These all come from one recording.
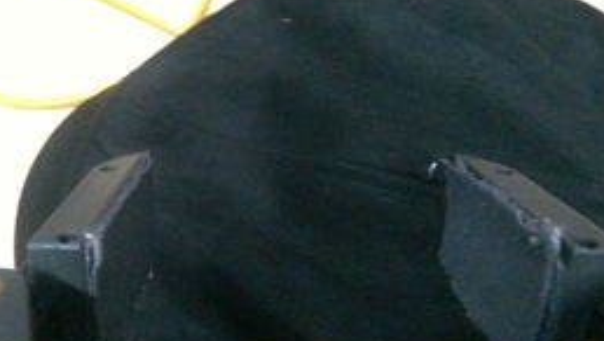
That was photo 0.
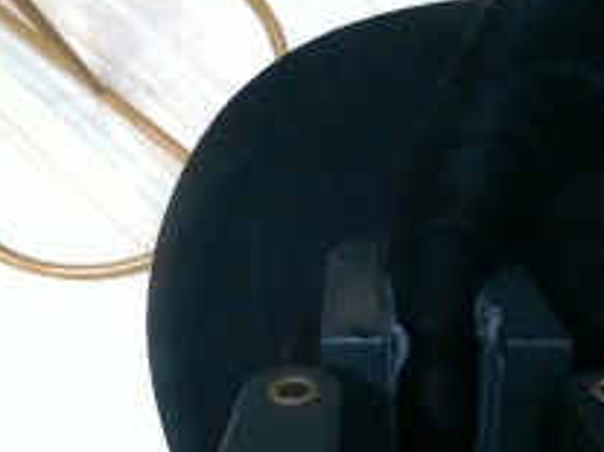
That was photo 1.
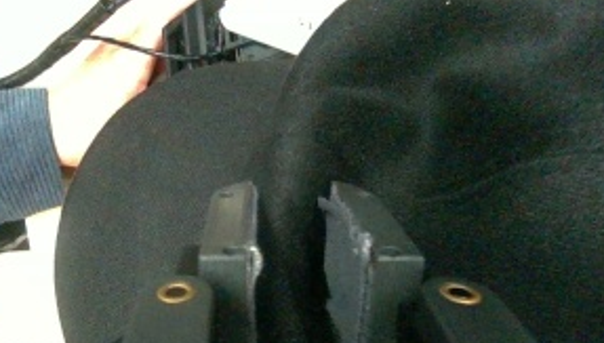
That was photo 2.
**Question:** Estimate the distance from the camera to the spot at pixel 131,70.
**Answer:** 0.282 metres

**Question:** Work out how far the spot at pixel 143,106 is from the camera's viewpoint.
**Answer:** 0.186 metres

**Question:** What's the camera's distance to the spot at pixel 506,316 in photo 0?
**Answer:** 0.084 metres

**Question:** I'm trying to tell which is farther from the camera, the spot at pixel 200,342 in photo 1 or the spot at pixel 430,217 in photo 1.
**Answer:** the spot at pixel 200,342 in photo 1

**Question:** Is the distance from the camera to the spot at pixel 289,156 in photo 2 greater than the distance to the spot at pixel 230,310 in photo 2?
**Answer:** yep

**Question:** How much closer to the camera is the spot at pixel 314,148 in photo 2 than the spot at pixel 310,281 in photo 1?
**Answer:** 0.043 metres

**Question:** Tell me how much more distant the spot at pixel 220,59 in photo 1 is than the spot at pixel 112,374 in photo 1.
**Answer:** 0.037 metres

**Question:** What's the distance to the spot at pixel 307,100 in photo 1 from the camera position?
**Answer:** 0.175 metres

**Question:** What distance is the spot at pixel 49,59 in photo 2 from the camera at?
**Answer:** 0.297 metres

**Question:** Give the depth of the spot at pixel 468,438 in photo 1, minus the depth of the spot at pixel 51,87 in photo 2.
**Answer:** -0.214 metres

